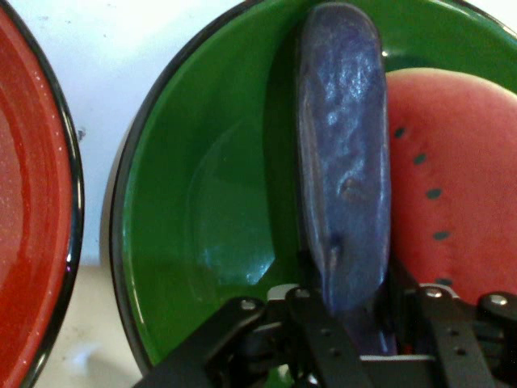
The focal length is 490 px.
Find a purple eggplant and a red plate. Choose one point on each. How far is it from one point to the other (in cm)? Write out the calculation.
Purple eggplant: pixel (344, 153), depth: about 17.1 cm
Red plate: pixel (28, 242), depth: about 18.1 cm
Gap across the image: about 11.9 cm
Depth gap = 18.1 - 17.1 = 1.0 cm
Distance = sqrt(gap across the image^2 + depth gap^2) = sqrt(11.9^2 + 1.0^2) = 11.9 cm
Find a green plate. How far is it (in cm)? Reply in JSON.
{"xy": [173, 242], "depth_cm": 19.6}
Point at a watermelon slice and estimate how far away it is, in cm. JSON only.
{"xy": [444, 170], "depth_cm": 20.5}
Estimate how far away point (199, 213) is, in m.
0.207
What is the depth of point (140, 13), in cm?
22.6
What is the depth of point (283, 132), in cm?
21.9
